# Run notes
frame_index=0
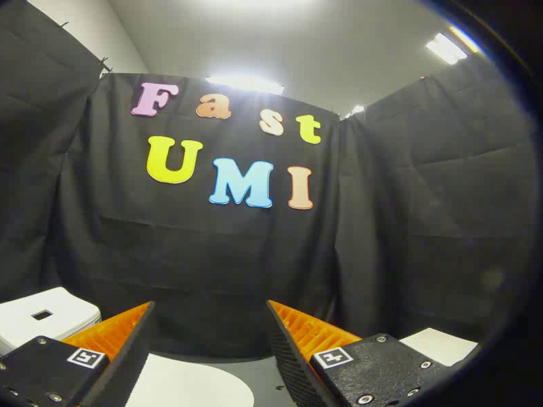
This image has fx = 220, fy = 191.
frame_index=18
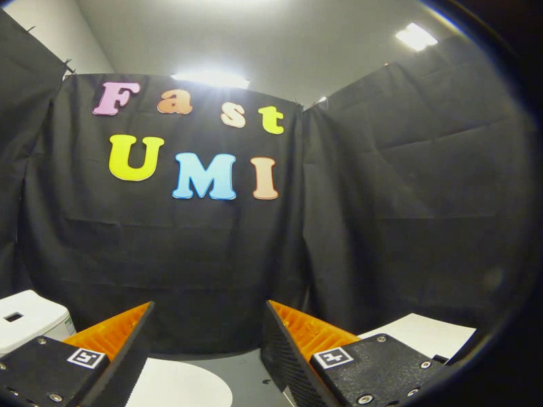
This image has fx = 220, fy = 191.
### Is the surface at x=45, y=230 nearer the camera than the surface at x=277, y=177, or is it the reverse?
the surface at x=45, y=230

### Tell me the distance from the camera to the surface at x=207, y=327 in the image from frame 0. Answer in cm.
101.8cm

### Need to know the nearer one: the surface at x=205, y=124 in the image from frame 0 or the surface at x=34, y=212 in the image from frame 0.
the surface at x=34, y=212 in the image from frame 0

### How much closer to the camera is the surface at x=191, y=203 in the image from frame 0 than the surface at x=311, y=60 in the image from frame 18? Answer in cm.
128.2cm

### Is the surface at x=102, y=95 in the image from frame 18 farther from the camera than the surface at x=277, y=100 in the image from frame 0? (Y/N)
N

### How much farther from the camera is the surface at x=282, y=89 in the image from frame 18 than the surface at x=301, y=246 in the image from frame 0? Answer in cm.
189.8cm

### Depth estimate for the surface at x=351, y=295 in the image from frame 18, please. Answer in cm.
95.8cm

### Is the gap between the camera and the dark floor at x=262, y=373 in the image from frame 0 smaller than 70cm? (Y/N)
N

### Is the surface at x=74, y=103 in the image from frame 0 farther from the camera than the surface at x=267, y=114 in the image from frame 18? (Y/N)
N

